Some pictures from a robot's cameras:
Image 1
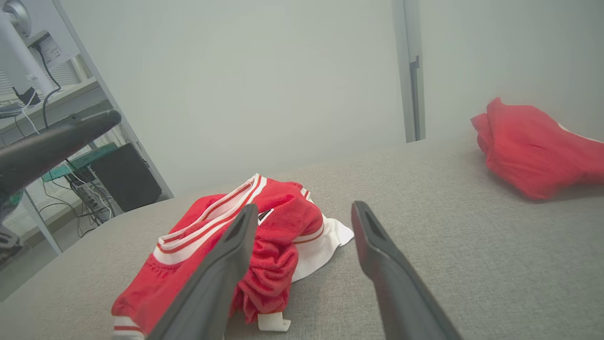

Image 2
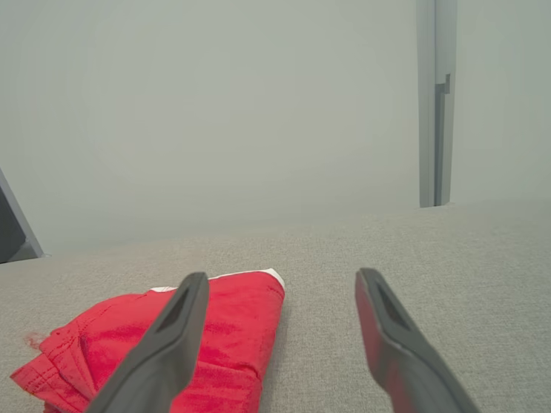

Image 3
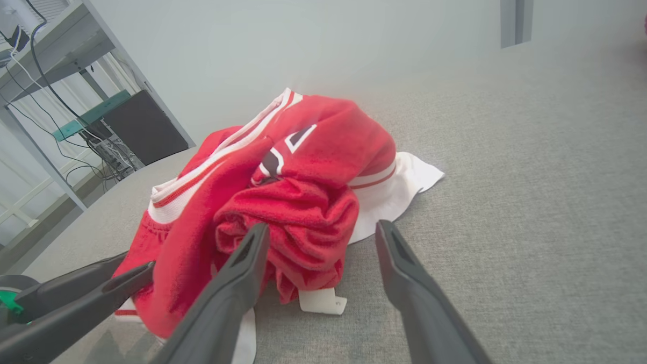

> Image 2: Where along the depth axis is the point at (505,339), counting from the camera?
9.7 in
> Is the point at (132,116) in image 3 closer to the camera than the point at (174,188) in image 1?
No
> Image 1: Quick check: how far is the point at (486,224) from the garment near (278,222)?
8.4 in
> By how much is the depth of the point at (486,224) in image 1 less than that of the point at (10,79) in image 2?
21.4 in
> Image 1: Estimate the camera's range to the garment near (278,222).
7.7 in
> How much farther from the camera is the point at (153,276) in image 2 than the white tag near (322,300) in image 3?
10.2 in
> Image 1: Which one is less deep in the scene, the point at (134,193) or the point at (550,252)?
The point at (550,252)
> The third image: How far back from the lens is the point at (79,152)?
78.0 in
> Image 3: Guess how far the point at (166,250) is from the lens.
4.7 in
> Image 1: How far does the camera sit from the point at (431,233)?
9.7 in
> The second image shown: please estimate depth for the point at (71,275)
18.5 in
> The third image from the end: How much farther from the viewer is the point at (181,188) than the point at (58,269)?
20.5 in
